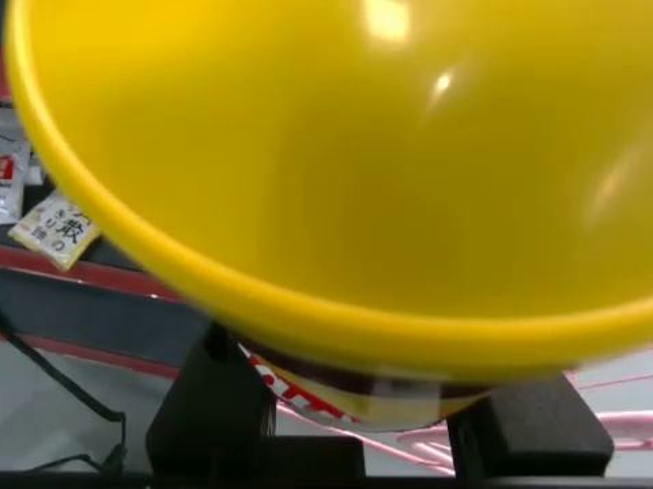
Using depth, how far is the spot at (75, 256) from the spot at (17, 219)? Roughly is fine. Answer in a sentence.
A string stretched from the spot at (75, 256) to the spot at (17, 219) would measure 13 centimeters.
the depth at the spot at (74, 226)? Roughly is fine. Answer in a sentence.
The camera sees the spot at (74, 226) at a depth of 70 centimeters.
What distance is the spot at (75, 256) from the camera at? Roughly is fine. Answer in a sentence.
Seen from the camera, the spot at (75, 256) lies at a depth of 69 centimeters.
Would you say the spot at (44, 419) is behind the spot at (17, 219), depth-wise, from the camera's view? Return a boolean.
True
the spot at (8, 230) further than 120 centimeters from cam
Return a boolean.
False
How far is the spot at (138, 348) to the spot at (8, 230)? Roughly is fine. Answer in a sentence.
The straight-line distance between the spot at (138, 348) and the spot at (8, 230) is 42 centimeters.
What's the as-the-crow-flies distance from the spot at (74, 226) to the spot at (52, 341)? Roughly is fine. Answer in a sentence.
A straight line from the spot at (74, 226) to the spot at (52, 341) would be 48 centimeters long.
